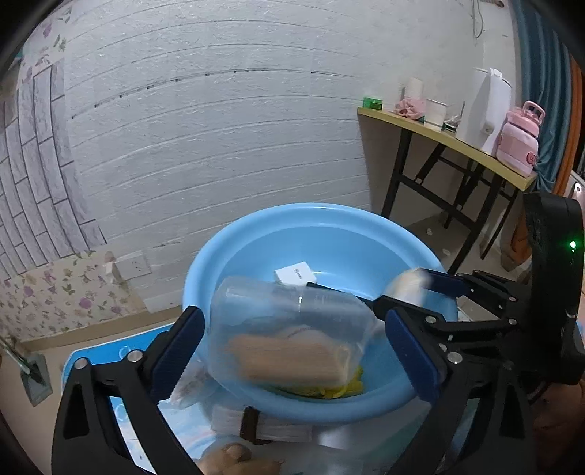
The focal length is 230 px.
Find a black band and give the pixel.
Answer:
[252,426]

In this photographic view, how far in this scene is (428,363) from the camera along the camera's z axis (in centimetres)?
6.2

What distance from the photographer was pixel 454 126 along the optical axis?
0.565 m

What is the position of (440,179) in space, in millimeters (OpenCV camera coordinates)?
(910, -401, 1134)

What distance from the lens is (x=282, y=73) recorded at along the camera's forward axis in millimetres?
489

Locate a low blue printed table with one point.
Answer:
[99, 358]

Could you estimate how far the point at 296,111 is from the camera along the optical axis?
0.581 meters

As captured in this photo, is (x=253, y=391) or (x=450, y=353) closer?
(x=450, y=353)

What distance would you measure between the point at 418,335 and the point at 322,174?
749mm

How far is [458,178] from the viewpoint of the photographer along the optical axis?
1.243 metres

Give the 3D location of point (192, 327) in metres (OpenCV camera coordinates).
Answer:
(-0.048, 0.039, 0.094)

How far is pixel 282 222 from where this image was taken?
0.944 ft

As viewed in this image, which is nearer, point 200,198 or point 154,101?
point 154,101

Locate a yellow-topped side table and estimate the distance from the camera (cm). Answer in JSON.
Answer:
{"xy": [439, 137], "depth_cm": 43.6}

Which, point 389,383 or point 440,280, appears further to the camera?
point 440,280

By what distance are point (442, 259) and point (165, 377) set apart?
1.459 metres

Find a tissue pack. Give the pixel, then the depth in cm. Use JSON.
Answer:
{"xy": [406, 283], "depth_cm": 16.8}

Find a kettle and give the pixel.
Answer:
[486, 110]

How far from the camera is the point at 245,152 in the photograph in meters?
0.599

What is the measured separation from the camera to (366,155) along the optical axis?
80.3cm

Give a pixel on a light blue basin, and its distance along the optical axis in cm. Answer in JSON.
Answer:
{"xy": [322, 223], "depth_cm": 29.6}

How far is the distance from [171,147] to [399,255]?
22.57 inches

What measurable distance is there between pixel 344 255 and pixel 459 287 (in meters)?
0.166
